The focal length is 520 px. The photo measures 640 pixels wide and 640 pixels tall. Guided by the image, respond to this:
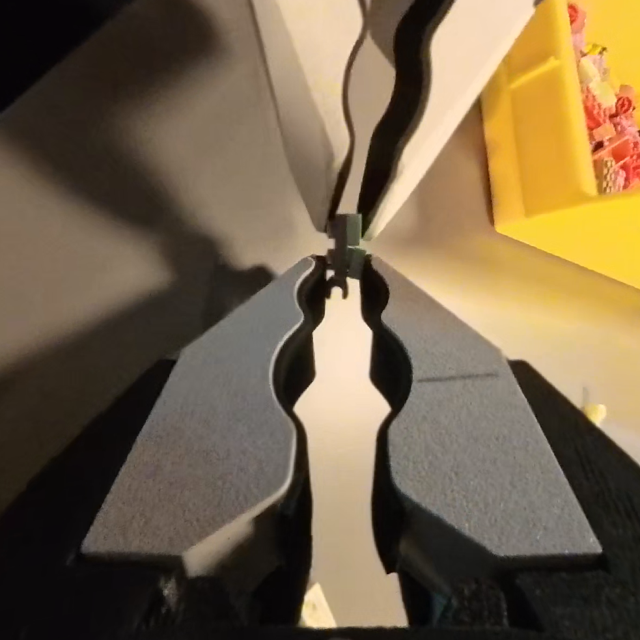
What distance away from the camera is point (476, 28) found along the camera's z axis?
0.355 feet

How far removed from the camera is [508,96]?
0.729ft

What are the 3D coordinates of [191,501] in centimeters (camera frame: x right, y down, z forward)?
(-1.7, 2.4, 7.3)

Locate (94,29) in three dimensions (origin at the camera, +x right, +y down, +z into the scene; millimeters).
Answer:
(-57, -75, 135)

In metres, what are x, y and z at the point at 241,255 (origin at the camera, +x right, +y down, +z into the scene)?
(-0.022, -0.019, 0.150)

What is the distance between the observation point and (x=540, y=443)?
78 millimetres

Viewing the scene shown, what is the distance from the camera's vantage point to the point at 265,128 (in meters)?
0.164

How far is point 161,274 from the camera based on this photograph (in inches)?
5.25

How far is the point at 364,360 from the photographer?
0.175m

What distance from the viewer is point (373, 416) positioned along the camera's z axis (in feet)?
0.568

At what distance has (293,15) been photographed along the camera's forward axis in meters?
0.100

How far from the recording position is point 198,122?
0.487 ft
